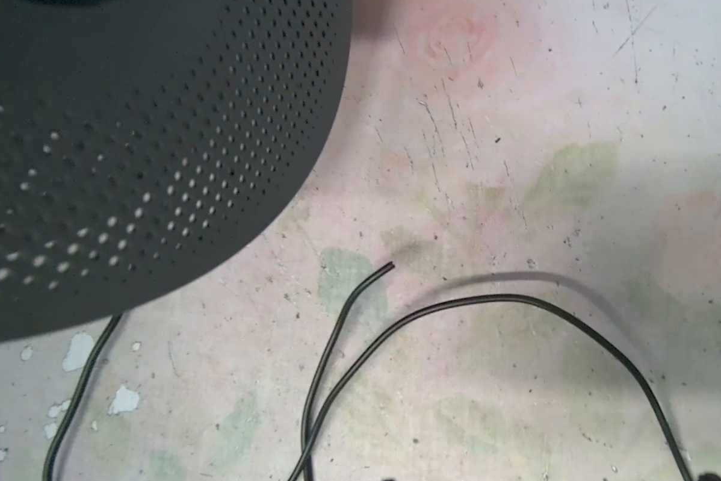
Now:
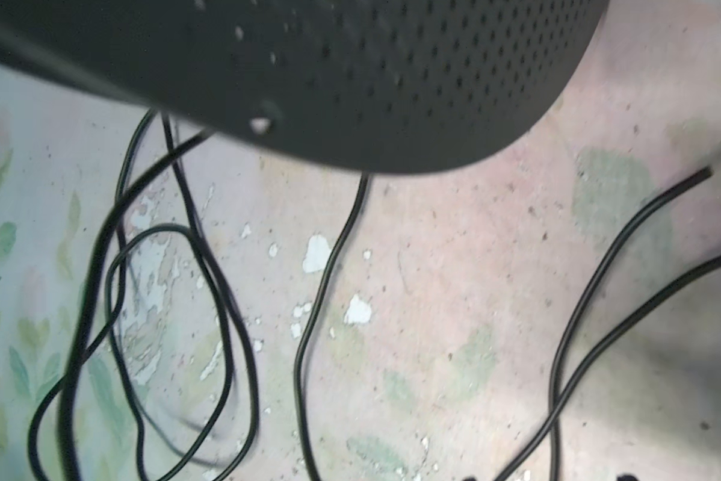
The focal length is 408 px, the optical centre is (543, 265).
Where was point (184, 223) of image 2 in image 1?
out of view
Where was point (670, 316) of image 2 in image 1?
[389, 364]
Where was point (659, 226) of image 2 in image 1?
[379, 301]
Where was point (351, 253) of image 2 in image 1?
[119, 347]
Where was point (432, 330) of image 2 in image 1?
[201, 406]
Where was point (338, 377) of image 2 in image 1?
[100, 469]
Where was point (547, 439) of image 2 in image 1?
[300, 480]
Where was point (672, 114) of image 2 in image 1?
[384, 224]
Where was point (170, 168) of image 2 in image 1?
out of view
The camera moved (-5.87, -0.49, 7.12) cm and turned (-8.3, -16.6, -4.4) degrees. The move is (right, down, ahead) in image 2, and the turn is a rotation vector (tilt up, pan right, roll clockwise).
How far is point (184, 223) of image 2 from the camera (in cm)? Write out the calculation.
Match in image 1: out of view, so can't triangulate
Estimated depth ≈ 23.8 cm
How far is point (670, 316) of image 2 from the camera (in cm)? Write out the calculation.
Match in image 1: (389, 364)
Lens distortion: small
Without the rotation = (389, 364) rotated by (8.3, 16.6, 4.4) degrees = (512, 292)
Disparity in x = 512 - 670 = -158 px
Pixels from centre = 512 - 543 = -31 px
Depth = (focal length × move right - pixels from centre × move ahead) / disparity = (408 × (-5.87) - (-31) × 7.12) / (-158) = (-2394.96 - (-220.72)) / (-158) = -2174.24 / (-158) = 13.8 cm
